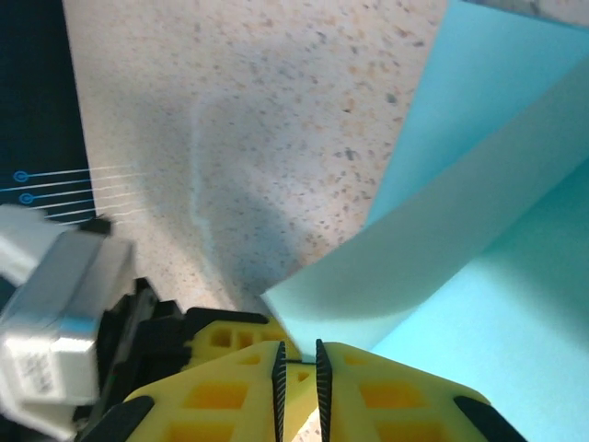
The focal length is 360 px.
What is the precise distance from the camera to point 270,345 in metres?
0.085

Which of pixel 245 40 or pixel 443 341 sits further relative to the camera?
pixel 245 40

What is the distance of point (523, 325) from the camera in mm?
101

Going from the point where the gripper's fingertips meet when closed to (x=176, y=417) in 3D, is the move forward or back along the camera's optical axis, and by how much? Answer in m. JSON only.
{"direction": "back", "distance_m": 0.036}

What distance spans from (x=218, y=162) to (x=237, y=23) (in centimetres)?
7.9

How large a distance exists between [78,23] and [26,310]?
0.465 meters

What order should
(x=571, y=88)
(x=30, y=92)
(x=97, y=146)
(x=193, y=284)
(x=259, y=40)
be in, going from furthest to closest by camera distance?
1. (x=30, y=92)
2. (x=97, y=146)
3. (x=193, y=284)
4. (x=259, y=40)
5. (x=571, y=88)

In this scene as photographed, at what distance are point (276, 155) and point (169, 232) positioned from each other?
186 mm

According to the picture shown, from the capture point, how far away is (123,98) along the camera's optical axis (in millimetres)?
349

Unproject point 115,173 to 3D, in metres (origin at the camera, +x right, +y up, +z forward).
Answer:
(-0.221, 0.063, 0.439)

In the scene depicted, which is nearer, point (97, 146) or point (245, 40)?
point (245, 40)

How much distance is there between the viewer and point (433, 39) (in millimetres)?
104

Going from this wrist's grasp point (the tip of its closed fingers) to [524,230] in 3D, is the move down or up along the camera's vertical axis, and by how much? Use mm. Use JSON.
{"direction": "up", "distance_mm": 33}

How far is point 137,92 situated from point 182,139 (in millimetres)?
97

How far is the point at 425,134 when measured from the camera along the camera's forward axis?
0.112m

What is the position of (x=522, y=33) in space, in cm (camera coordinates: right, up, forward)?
(5.5, 4.6, 8.7)

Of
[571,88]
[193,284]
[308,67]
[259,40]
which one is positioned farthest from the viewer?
[193,284]

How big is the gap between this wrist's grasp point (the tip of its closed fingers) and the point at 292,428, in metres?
0.079

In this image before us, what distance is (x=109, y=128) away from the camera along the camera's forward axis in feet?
1.374

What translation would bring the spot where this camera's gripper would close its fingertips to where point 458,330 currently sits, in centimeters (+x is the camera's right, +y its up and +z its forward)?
(5.2, 0.0, 2.4)

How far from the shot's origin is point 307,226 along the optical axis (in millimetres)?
167

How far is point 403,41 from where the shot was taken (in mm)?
111

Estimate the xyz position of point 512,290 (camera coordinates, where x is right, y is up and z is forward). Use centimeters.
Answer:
(6.1, -1.9, 10.1)

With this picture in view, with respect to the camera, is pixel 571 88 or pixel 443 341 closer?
pixel 571 88

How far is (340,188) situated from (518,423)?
97 millimetres

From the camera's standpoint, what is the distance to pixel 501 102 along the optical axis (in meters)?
0.093

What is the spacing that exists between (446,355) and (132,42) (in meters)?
0.324
